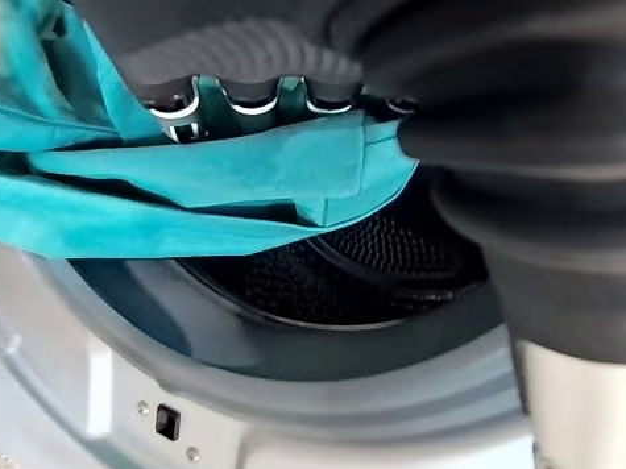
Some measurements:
### From the camera's point of view, which is nearer: point (215, 160) or point (239, 17)?
point (239, 17)

### Point (174, 413) or point (131, 54): which one is nearer the camera?
point (131, 54)

### Find the distance between point (411, 107) and the camera. Give it in cm.
11.5 cm

### i need the depth for point (166, 87)
Give it in cm.
10.4 cm

### How far is point (348, 145) from where the picture was taken (cm)?
12.3 cm

### How much distance lies between point (411, 107) and point (131, 54), point to point (cm)?
7.1 cm

